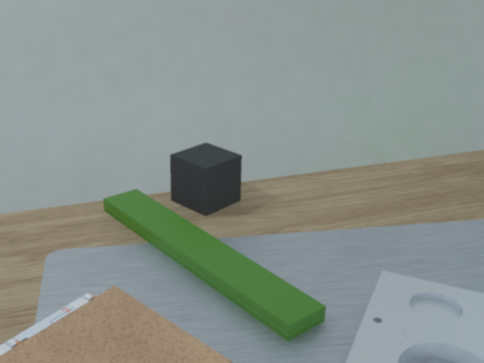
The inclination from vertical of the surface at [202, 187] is 0 degrees.
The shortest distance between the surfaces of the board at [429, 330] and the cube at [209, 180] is 0.15 m.
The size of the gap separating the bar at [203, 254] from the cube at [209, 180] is 0.02 m.
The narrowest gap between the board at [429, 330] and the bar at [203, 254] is 0.02 m.
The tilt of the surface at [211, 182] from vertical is 0 degrees.
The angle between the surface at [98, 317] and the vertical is 81 degrees.
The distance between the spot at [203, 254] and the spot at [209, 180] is 0.08 m.
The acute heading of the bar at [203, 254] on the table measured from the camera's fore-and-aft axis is 41 degrees.
